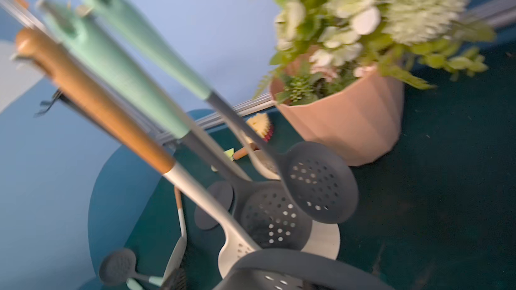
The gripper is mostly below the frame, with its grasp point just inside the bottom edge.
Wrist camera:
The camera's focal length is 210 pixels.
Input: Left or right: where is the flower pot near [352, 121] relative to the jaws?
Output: Right
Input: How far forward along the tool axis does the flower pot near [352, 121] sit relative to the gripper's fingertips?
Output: 9 in
